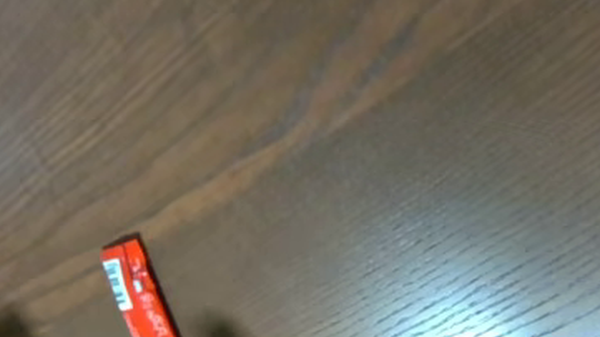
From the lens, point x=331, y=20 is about 0.279 m away.
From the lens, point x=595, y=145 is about 0.244 m away.
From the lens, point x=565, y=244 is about 0.256 m away.
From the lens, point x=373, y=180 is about 0.285 m away.
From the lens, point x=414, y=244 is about 0.283 m away.
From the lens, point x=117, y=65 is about 0.328 m away.
